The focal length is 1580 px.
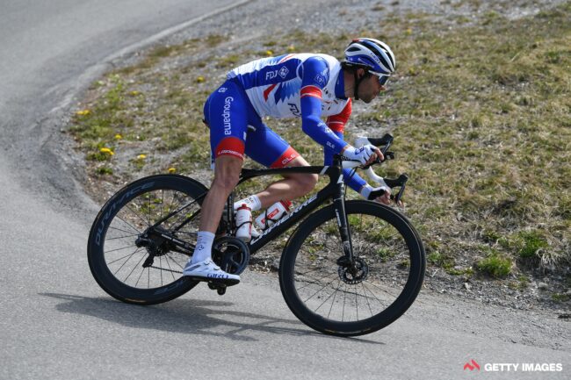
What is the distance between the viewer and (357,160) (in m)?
10.6

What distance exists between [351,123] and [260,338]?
931cm

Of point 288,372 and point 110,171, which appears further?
point 110,171

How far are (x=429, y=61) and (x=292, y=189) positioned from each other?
35.7 ft

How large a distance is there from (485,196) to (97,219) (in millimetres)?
4747

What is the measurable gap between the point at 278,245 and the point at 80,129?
705 cm

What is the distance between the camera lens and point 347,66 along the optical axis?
11.4 m

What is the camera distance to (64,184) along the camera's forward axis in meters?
17.6

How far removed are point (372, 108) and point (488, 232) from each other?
6217mm

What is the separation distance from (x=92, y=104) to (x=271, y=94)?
11.7 meters

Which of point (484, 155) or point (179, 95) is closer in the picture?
point (484, 155)

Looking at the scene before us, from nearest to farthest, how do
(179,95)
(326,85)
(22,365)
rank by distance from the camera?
1. (22,365)
2. (326,85)
3. (179,95)

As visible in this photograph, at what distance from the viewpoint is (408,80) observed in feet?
70.4

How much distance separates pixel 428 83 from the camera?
825 inches

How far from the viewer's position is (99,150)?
63.7 ft

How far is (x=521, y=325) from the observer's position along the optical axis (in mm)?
12023

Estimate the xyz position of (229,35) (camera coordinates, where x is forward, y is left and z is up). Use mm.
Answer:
(28781, 1016, 2815)

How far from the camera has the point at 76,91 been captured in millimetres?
24250

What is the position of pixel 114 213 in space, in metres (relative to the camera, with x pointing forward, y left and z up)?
(11.90, 1.29, -0.18)

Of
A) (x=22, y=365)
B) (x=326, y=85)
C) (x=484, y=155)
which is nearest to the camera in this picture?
(x=22, y=365)

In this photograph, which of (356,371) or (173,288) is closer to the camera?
(356,371)

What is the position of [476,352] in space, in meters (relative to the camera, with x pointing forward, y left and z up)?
(10.59, -1.28, -1.09)

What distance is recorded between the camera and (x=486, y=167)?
645 inches
